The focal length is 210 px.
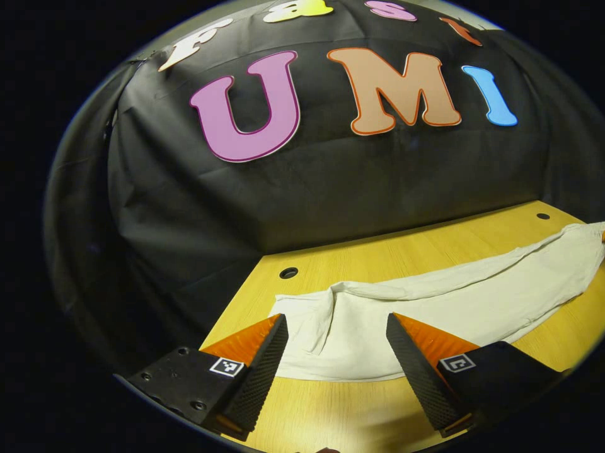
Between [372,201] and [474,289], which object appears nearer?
[474,289]

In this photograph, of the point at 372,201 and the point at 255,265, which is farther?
the point at 255,265

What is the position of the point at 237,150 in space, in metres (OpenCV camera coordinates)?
(-0.173, -0.217, 0.466)

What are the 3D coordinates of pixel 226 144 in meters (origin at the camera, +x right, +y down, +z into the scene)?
(-0.205, -0.238, 0.459)

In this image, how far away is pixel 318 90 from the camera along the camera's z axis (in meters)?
0.369

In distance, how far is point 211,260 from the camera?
637 millimetres

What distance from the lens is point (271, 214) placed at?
56.1 centimetres

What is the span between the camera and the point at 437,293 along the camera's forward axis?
26.0 cm

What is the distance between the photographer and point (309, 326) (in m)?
0.302

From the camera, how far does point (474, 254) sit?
1.041ft

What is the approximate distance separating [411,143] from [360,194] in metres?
0.202

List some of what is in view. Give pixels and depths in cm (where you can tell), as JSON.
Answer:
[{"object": "trousers", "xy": [438, 296], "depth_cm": 25.5}, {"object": "wooden counter", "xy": [338, 414]}]

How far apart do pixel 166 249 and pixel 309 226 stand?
0.493 m

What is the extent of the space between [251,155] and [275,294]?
15.18 inches

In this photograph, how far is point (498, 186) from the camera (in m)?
0.402

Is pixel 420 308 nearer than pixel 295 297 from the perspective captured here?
Yes

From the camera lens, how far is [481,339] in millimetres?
132

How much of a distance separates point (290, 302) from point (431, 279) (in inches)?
11.36
